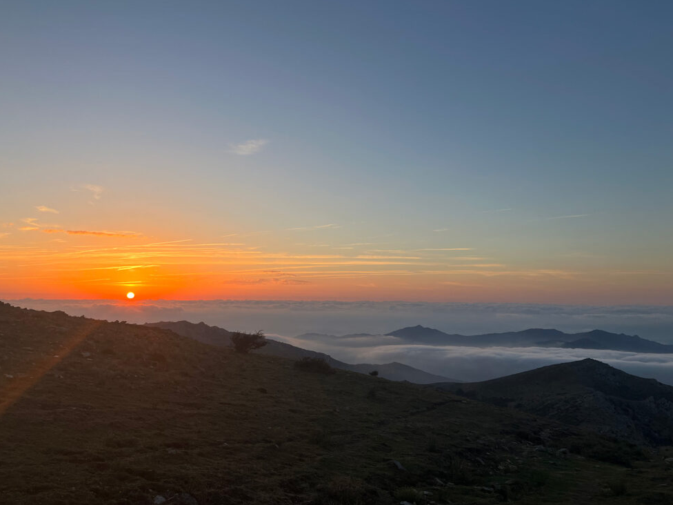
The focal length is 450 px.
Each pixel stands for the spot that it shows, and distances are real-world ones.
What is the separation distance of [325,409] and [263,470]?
48.6 feet

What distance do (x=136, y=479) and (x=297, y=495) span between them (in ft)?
16.7

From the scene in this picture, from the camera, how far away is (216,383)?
108 feet

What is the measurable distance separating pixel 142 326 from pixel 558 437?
4017 centimetres

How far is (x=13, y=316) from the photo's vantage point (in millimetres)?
36638

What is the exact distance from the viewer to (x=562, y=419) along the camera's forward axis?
68377 millimetres

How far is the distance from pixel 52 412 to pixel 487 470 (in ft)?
69.2

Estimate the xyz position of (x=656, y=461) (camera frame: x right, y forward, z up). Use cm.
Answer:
(2403, 3389, -1570)

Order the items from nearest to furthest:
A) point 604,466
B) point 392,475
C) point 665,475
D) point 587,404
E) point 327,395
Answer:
point 392,475 < point 665,475 < point 604,466 < point 327,395 < point 587,404

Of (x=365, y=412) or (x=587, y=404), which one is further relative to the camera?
(x=587, y=404)

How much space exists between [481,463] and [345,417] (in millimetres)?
8998

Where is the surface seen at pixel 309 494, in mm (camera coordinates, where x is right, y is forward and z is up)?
(-900, 15164, -8201)

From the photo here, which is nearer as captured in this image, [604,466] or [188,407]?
[188,407]

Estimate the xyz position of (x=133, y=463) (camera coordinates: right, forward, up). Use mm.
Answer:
(-6665, 14699, -6951)

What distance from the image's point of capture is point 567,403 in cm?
7578

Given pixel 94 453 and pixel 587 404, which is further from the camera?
pixel 587 404

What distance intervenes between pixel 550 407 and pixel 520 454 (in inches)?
2129

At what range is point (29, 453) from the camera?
1455 centimetres

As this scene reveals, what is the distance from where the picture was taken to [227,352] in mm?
46011

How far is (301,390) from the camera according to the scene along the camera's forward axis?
36.5 metres

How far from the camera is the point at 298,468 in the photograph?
1756cm

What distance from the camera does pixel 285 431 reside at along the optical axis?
2314cm

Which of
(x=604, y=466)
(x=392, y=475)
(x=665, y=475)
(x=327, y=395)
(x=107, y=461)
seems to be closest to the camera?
(x=107, y=461)
